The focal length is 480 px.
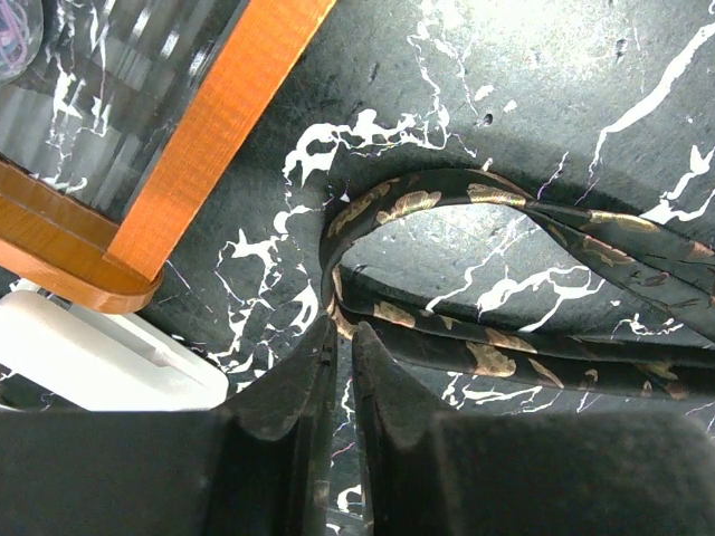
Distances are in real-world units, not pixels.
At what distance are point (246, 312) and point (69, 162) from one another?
9.5 cm

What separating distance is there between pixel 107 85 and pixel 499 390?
227 mm

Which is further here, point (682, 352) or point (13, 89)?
point (682, 352)

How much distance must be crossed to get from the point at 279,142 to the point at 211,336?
103mm

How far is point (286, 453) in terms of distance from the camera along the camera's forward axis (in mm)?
59

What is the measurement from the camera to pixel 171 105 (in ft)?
0.57

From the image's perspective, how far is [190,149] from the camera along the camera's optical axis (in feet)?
0.52

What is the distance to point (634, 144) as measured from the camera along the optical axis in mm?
187

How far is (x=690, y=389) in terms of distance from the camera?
253 millimetres

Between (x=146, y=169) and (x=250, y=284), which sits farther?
(x=250, y=284)

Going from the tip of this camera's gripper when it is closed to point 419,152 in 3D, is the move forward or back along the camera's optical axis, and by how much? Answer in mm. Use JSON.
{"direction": "forward", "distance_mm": 38}

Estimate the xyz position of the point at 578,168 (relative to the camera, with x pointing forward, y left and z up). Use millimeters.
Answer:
(192, -87, 40)

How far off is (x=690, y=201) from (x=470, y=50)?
0.377 ft

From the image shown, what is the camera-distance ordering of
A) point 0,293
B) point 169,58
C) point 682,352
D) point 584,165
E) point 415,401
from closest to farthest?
point 415,401 → point 169,58 → point 584,165 → point 0,293 → point 682,352

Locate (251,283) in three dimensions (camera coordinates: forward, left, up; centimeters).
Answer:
(21.7, 4.7, -0.7)

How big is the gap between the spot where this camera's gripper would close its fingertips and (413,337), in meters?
0.08

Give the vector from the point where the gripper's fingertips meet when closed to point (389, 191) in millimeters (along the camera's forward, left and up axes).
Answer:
(36, -17, 48)

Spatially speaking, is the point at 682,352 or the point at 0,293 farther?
the point at 682,352

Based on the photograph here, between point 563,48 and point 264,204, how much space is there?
124mm

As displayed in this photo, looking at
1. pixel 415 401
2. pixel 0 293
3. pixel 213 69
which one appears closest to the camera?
pixel 415 401

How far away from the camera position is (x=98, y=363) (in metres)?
0.20

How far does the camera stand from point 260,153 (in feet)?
0.61

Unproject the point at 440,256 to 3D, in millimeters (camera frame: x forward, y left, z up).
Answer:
(212, -36, 5)

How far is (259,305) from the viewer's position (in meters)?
0.22

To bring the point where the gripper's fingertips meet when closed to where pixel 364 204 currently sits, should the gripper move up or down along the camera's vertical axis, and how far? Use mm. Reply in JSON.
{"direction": "up", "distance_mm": 44}

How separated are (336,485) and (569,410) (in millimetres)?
145

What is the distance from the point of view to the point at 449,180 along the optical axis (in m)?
0.18
